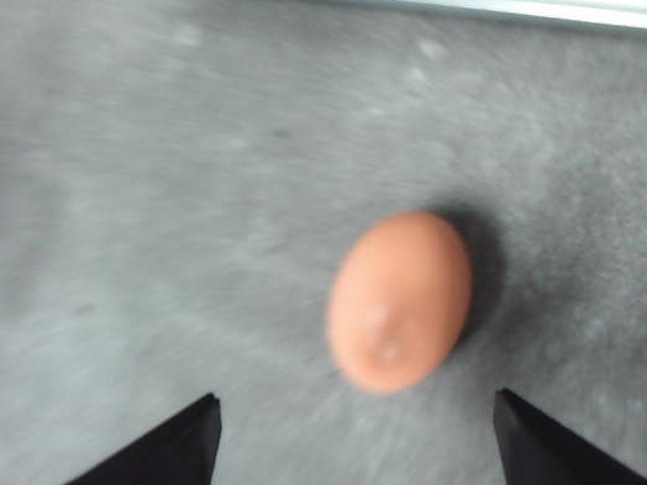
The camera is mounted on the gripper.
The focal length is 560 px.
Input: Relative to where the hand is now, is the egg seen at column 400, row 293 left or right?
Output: Right.
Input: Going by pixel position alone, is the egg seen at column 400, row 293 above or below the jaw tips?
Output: Above.
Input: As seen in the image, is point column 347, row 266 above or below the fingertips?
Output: Above.
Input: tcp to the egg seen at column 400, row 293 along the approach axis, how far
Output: Approximately 2.0 in.
